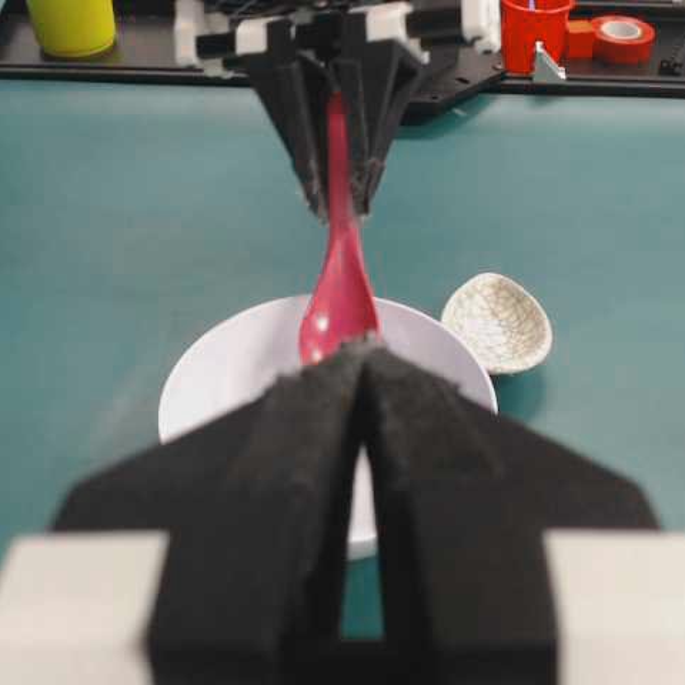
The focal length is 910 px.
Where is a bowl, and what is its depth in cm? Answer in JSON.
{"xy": [229, 393], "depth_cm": 46.3}
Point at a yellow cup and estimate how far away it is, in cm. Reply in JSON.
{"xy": [72, 23], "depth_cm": 78.2}
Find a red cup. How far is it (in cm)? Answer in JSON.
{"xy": [535, 29], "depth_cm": 77.9}
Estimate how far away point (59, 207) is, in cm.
63.4
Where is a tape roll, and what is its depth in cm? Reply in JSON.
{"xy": [621, 32], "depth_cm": 83.7}
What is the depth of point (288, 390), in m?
0.09
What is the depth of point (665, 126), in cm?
73.3
